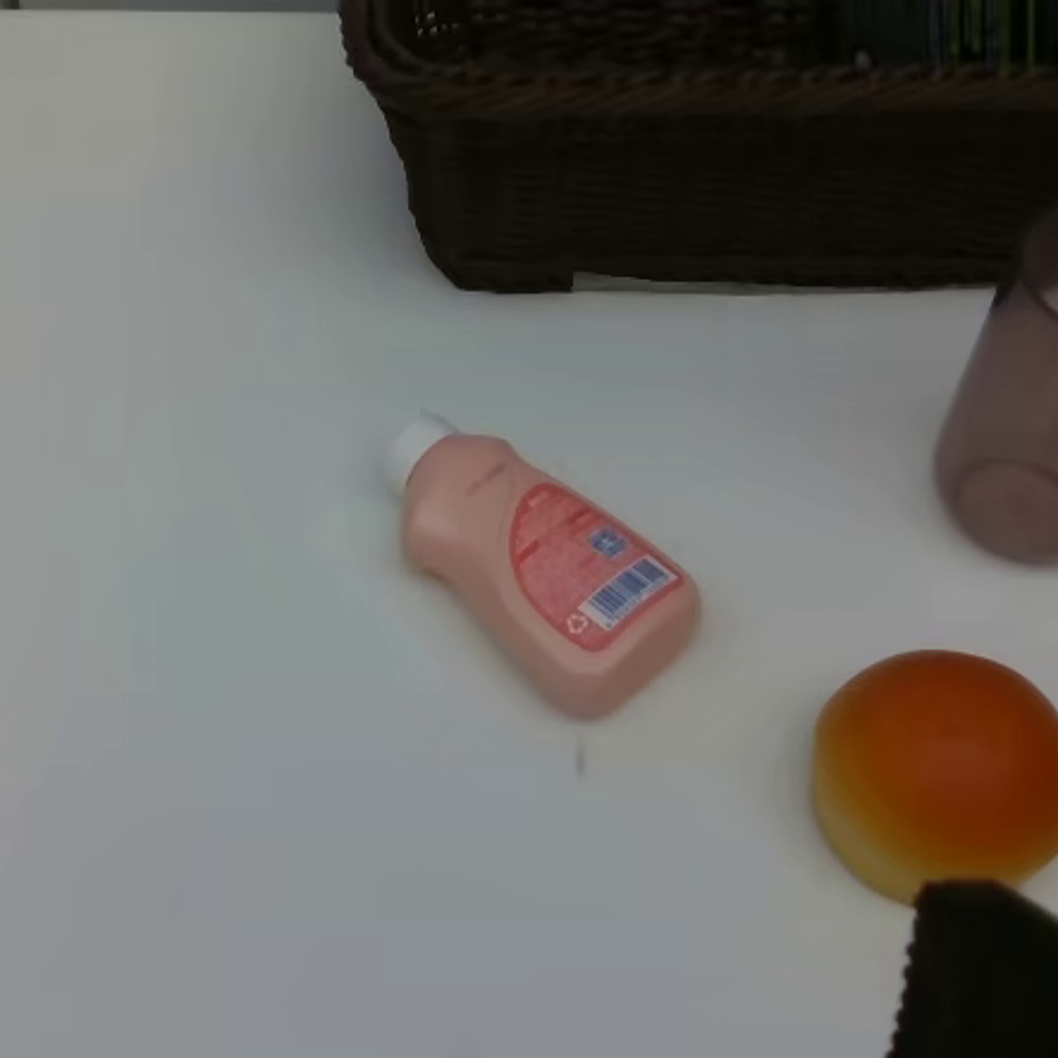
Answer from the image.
Length of the pink squat plastic bottle (longest side) (cm)?
11.2 cm
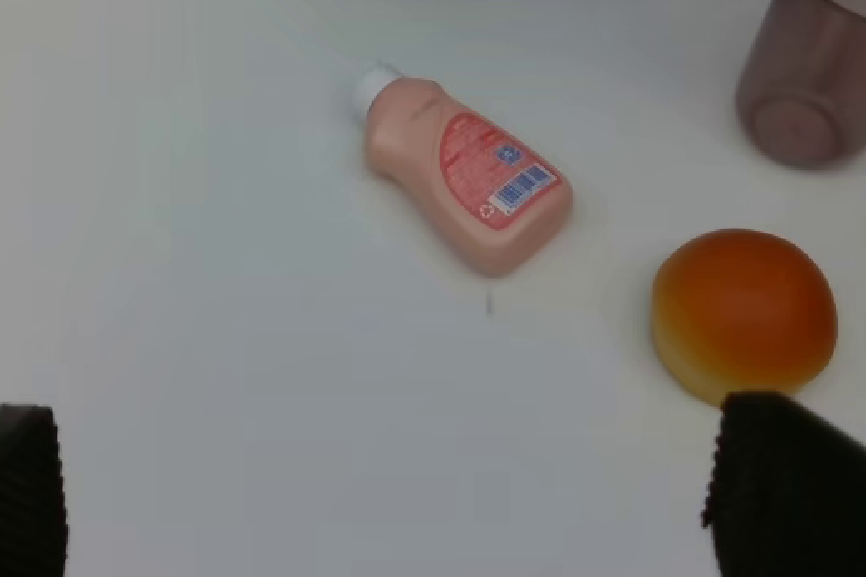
Length of the pink bottle (longest side) (cm)?
11.1 cm
